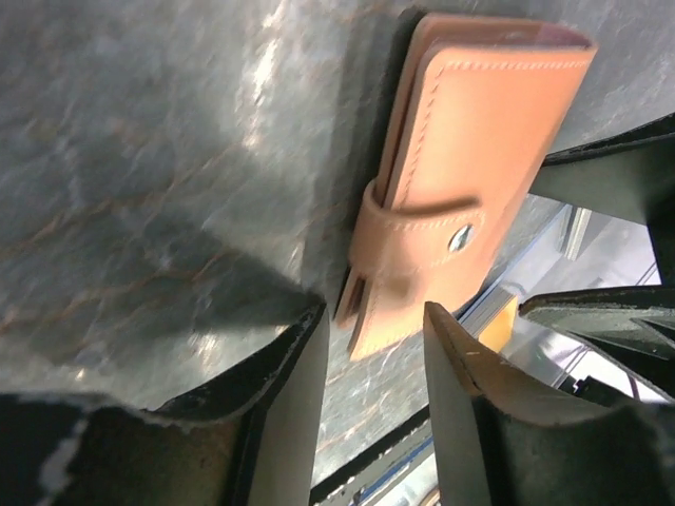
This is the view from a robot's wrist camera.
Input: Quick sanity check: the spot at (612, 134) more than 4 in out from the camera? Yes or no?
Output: Yes.
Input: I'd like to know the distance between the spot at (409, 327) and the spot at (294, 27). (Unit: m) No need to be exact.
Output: 0.11
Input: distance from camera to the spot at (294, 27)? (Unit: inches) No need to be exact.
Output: 3
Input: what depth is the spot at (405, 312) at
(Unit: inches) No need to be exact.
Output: 6
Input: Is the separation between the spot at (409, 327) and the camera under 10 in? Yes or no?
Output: Yes.
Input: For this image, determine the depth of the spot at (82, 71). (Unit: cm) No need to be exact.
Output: 7
